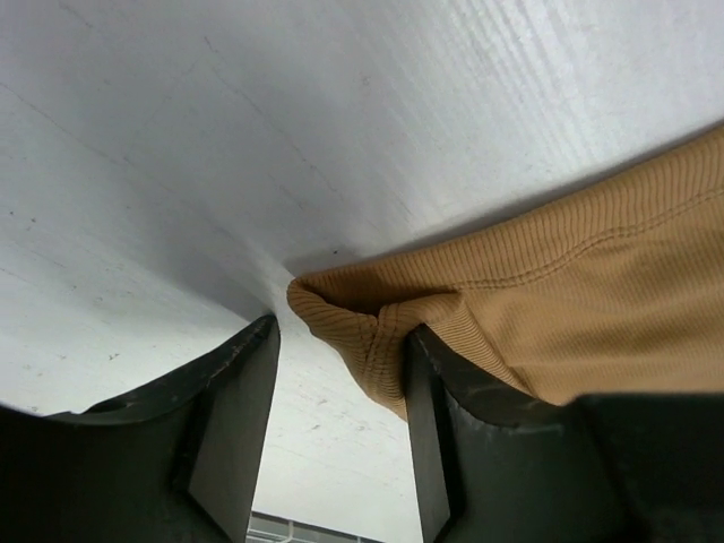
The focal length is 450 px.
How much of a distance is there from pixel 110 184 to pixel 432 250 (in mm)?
85

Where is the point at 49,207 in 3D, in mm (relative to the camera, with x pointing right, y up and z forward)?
(-76, 17, 110)

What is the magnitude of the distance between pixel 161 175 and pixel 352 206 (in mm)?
47

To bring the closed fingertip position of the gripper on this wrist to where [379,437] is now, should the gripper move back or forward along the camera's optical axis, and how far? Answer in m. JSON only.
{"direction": "forward", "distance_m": 0.076}

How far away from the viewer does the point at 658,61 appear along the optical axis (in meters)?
0.09

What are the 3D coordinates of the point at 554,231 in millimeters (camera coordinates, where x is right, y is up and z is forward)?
(55, 12, 121)

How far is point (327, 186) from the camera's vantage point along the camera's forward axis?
11.0 centimetres

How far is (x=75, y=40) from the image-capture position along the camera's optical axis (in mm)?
82

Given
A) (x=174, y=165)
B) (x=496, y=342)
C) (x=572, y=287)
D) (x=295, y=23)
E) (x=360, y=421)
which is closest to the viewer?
(x=295, y=23)

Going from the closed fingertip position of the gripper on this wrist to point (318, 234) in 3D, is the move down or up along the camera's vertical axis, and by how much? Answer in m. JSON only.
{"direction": "up", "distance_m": 0.028}

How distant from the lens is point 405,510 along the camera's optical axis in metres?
0.33

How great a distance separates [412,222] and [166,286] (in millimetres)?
76

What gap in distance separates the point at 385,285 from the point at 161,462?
0.275 feet

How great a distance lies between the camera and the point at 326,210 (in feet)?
0.38

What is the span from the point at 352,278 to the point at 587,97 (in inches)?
2.94

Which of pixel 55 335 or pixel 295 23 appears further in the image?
pixel 55 335

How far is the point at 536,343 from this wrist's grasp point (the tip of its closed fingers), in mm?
74

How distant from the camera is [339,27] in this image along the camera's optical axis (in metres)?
0.08

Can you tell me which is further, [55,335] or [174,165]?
[55,335]

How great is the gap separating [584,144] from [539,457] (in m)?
0.09

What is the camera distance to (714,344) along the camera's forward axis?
0.16m

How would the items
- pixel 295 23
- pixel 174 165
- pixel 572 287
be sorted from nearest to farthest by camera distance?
1. pixel 295 23
2. pixel 174 165
3. pixel 572 287

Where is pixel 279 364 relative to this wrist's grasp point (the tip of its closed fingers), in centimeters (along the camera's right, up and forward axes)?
(-2.3, -1.7, 2.1)

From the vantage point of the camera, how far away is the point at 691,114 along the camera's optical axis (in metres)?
0.10

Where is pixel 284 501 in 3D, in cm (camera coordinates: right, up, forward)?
(-4.7, -15.3, 30.0)

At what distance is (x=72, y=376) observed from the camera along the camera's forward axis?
6.63 inches
